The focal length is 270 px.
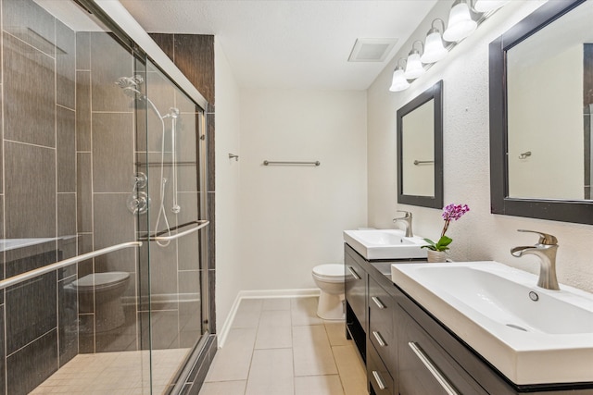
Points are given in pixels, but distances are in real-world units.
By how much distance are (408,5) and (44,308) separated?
9.30 ft

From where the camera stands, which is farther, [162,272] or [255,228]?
[255,228]

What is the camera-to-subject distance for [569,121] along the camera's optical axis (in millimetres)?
925

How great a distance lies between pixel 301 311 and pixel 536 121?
2375 mm

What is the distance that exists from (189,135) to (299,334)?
1.82 metres

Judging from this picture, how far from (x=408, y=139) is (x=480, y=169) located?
2.84 feet

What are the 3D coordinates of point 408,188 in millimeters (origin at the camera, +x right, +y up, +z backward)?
(885, 73, -2133)

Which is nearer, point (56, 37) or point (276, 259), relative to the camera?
point (56, 37)

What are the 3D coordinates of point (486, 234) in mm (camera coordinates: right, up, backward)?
(920, -179, -1300)

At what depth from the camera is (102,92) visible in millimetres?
1570

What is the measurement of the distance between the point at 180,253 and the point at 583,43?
212 cm

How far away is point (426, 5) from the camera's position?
5.51 ft

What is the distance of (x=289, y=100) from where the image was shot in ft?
9.98

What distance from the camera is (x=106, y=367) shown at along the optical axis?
148cm

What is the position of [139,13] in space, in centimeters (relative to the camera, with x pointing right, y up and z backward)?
(-104, 122, -179)

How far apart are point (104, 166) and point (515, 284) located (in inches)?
81.3

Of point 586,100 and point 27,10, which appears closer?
point 586,100

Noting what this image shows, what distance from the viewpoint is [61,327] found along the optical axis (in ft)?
5.33

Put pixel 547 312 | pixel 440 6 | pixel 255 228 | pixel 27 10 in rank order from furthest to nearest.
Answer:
pixel 255 228 > pixel 440 6 > pixel 27 10 > pixel 547 312

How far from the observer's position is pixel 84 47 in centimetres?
148

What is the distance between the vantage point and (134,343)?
1.46 meters

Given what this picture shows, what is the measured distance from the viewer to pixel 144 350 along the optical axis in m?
1.38

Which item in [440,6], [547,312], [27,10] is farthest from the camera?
[440,6]
